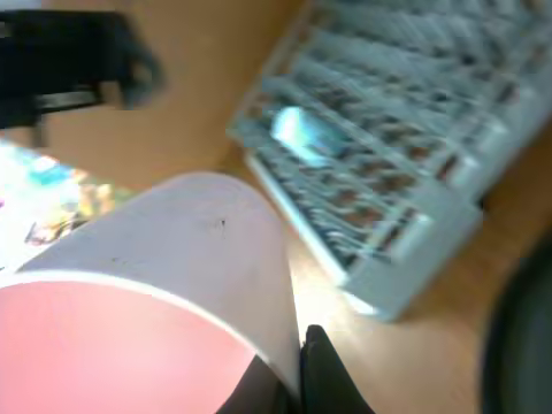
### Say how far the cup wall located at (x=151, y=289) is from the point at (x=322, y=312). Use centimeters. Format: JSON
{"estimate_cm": 48.3}

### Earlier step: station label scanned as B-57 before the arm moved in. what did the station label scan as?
B-57

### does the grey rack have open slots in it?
Yes, the rack has rows of open slots between its bars.

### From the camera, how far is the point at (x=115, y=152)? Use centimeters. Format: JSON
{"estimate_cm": 90.3}

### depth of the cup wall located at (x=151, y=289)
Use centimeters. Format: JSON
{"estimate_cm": 6.2}

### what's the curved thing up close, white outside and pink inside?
a cup

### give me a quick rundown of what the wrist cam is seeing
A white cup with a pink inside fills the lower left, right by the dark gripper tips. Behind it, a grey slatted rack with a small pale blue item in it sits on a brown surface. There's a black object at the upper left, a colorful patch below it, and a dark rounded edge at the right.

